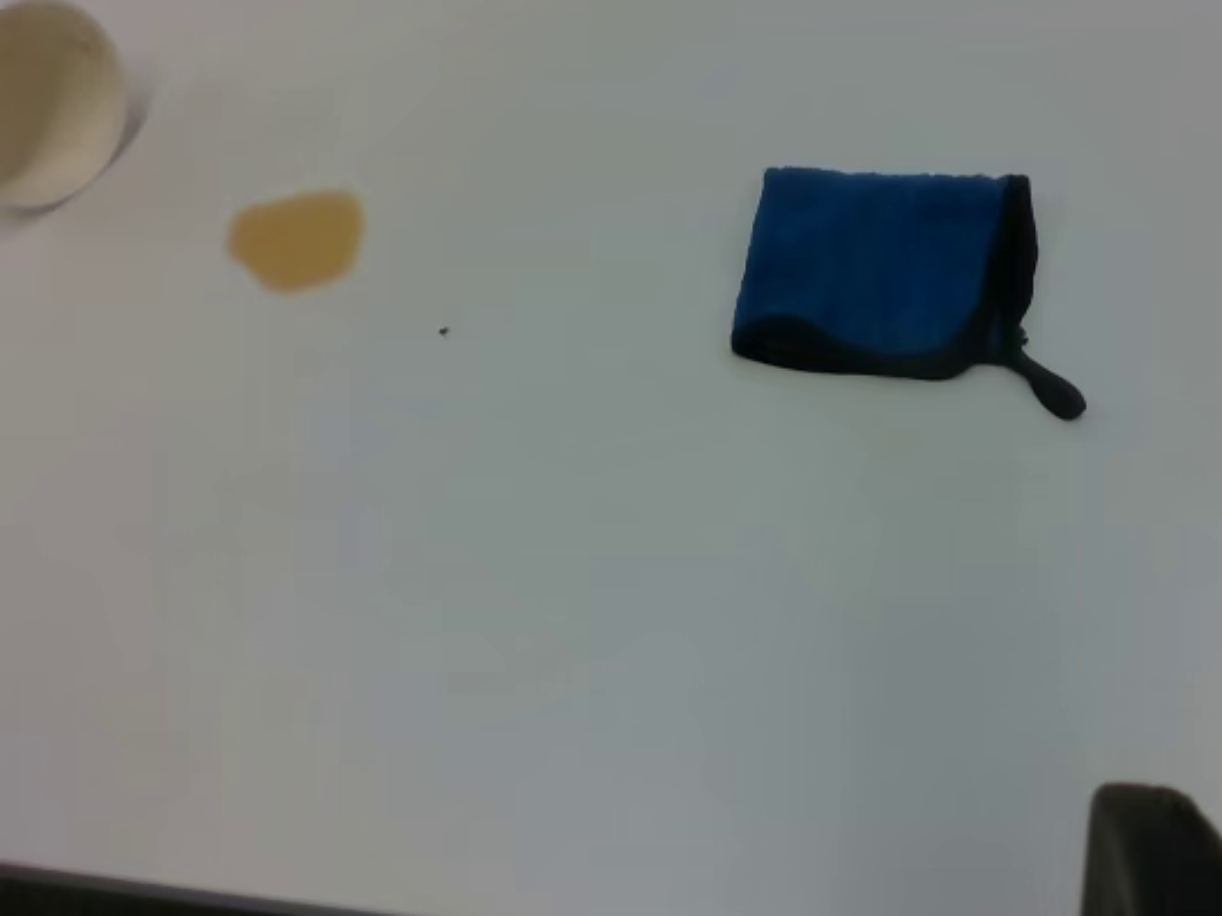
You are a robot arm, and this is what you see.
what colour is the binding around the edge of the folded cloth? black
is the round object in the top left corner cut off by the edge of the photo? yes, it's partly cut off
For a 0.03 m opening, is the tea stain at pixel (295, 238) narrow enough? Reply YES or NO. NO
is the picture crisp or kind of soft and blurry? kind of soft and blurry
